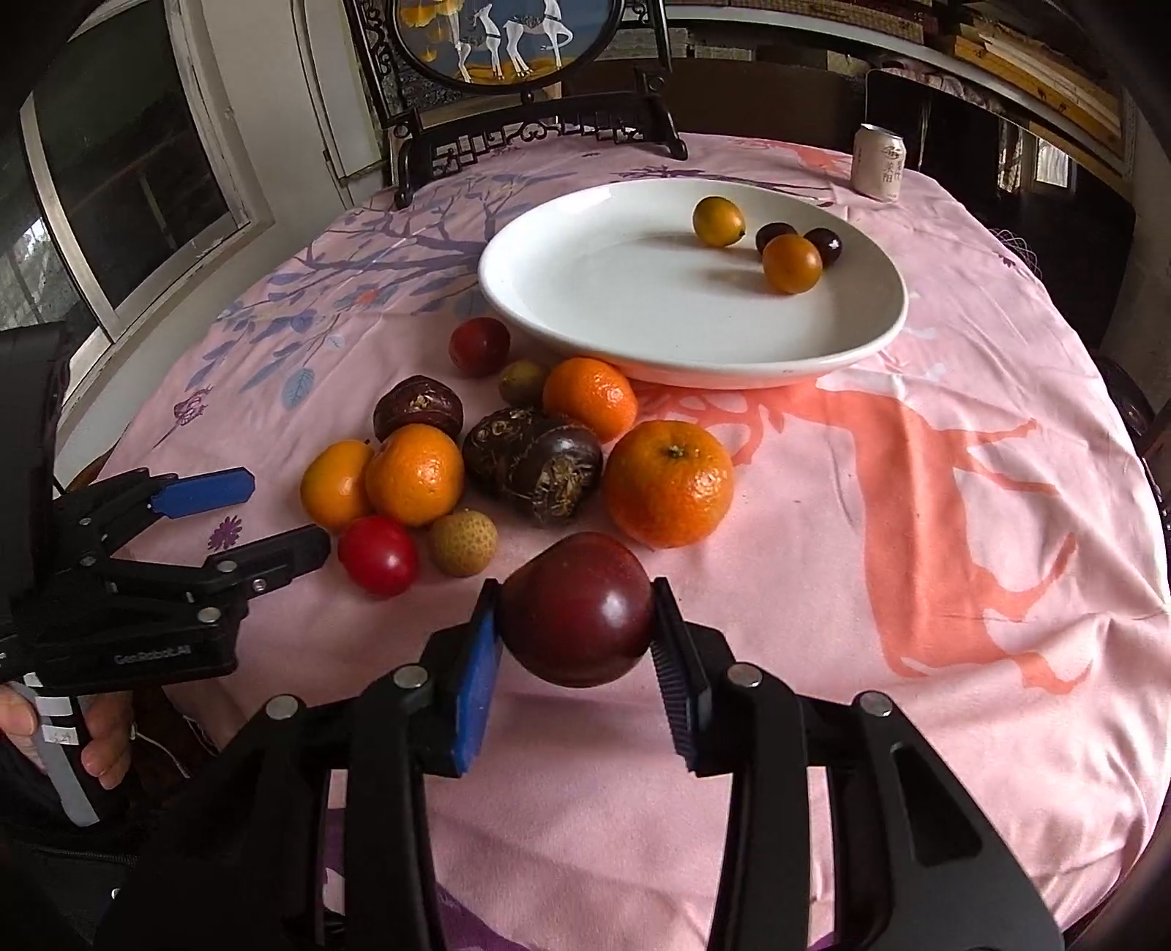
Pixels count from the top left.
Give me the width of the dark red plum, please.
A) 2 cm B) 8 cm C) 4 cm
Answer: C) 4 cm
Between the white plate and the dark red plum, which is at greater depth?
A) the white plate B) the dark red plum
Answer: A) the white plate
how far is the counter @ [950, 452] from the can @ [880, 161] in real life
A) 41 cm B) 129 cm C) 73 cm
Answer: A) 41 cm
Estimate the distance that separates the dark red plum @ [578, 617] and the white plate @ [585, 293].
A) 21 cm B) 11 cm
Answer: A) 21 cm
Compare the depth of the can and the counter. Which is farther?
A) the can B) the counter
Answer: A) the can
